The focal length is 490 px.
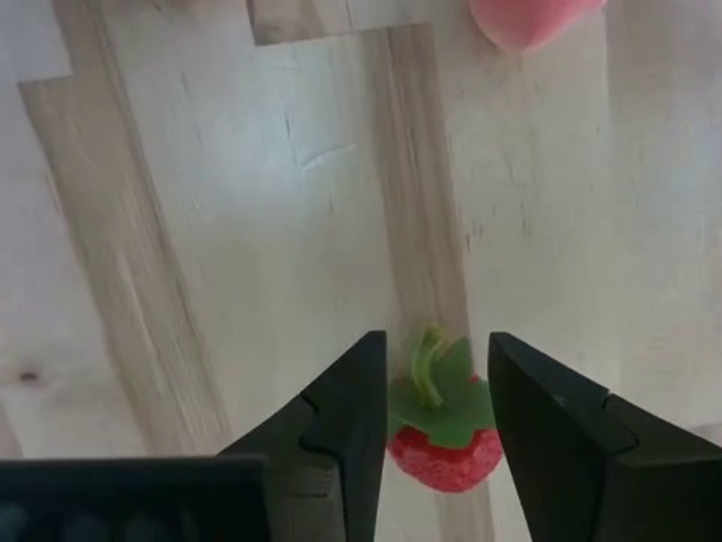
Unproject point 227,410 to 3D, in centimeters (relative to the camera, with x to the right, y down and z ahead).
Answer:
(-3.8, 4.0, 14.5)

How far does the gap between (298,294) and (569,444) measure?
84 millimetres

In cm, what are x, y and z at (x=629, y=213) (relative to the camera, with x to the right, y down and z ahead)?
(7.5, -1.6, 13.1)

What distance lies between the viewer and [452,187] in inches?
5.06

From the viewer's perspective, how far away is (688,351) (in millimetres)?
142

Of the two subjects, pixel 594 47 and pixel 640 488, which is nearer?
pixel 640 488

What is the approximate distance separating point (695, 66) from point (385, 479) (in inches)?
5.85

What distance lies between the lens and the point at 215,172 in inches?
5.02

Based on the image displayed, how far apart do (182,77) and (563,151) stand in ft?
0.322

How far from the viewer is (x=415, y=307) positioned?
0.137 m

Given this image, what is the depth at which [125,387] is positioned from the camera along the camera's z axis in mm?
143

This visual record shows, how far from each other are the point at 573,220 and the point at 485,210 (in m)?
0.026

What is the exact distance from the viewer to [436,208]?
5.12 inches

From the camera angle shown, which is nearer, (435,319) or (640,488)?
(640,488)

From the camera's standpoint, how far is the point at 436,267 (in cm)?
13.4

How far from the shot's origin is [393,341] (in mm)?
140
